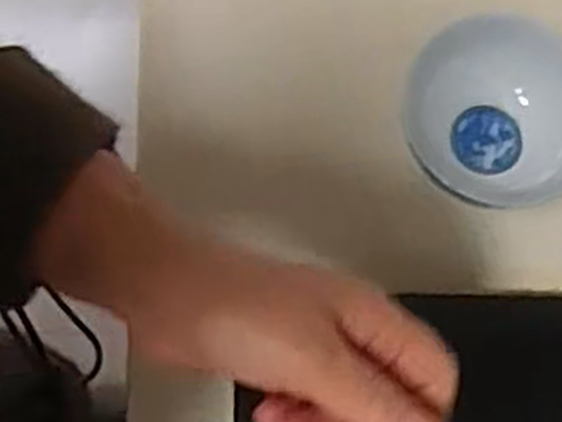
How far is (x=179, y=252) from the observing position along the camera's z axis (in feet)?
1.221

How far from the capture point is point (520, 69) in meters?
0.613

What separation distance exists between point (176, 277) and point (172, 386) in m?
0.239

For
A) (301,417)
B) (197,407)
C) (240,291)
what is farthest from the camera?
(197,407)

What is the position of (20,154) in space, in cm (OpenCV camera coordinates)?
(-10.0, -2.2, 38.3)

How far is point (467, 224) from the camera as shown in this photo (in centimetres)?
63.9

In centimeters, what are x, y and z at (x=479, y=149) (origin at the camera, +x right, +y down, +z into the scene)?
(12.7, -3.9, 64.0)

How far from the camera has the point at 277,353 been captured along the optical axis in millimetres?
356

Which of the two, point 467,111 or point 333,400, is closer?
point 333,400

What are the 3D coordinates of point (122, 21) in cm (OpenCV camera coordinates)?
(-22.6, -27.1, 142.3)

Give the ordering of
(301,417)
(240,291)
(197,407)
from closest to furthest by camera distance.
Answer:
(240,291)
(301,417)
(197,407)

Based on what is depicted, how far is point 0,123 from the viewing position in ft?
1.251

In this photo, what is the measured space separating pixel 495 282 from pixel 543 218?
5.2 cm

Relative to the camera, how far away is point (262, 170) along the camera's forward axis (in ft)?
2.149

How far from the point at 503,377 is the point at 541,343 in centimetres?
3.1

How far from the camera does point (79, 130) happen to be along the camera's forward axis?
1.303 ft

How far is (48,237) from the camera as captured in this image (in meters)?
0.373

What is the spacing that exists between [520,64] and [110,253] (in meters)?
0.336

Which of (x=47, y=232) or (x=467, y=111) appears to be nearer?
(x=47, y=232)

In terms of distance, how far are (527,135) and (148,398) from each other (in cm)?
28.6

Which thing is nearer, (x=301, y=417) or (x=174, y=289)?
(x=174, y=289)

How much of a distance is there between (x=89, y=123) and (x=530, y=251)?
1.122 feet

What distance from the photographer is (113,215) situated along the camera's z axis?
1.223 ft
